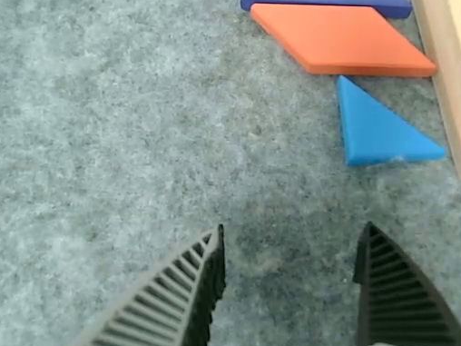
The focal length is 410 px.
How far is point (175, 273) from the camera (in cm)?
10.6
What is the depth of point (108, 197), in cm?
15.3
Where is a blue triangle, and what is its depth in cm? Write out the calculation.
Location: (374, 129)
Opposite edges: (355, 166), (394, 113)
Size in the image = sqrt((394 - 355)^2 + (166 - 113)^2) = 66 px
True size ≈ 2.3 cm
Distance from the camera = focal length * true size / size in the image = 410 * 2.3 / 66 = 14.3 cm
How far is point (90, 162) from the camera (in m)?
0.157
